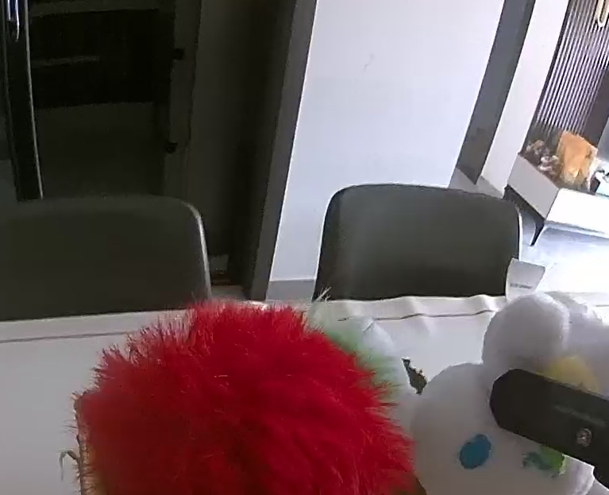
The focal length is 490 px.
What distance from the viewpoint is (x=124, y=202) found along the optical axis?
529 mm

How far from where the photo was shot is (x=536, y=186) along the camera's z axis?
256.7 cm

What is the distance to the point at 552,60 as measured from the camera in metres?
2.39

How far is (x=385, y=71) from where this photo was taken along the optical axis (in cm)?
136.2

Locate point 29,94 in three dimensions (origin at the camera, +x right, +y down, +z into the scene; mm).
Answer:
(-723, -458, 1151)

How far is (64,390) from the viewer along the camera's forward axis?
0.43 meters

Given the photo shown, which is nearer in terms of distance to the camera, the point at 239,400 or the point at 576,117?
the point at 239,400

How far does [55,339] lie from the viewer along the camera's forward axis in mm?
484

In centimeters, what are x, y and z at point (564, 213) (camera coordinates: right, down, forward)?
(148.7, -26.0, 251.3)

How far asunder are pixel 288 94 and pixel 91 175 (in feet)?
4.12

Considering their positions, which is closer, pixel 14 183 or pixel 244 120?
pixel 14 183

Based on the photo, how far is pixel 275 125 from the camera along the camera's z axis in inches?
54.14

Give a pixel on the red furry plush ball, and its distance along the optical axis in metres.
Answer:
[244, 477], 0.069 metres

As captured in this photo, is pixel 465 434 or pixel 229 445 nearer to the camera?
pixel 229 445

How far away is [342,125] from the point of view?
1.43 m

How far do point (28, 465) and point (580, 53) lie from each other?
10.165 feet

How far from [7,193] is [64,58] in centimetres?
55.7

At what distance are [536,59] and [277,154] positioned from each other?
2.01 m
